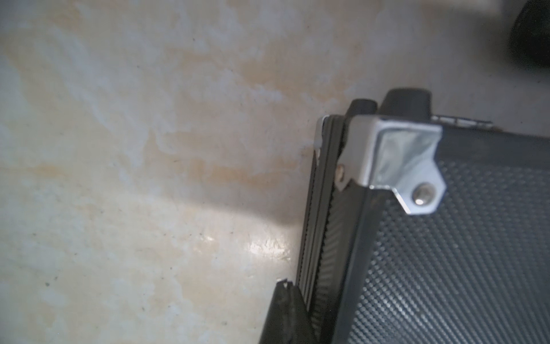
[request] The point at <87, 132> — depth? Tell me briefly.
[reply] Close to 9.7 cm.
[request] Determine the distance from the point at <105, 290> to the point at <134, 95>. Tell me briefly.
[reply] Estimated: 11.9 cm.
[request] nearer the camera? the point at <134, 95> or the point at <105, 290>
Tell me briefly.
[reply] The point at <134, 95>, by the look of it.
[request] Which one is farther, camera-wise: the point at <89, 270> or the point at <464, 318>? Tell me briefly.
[reply] The point at <89, 270> is more distant.
[request] In this picture, how far from the camera is the point at <264, 249>? Tell me briefly.
[reply] Close to 12.3 cm.
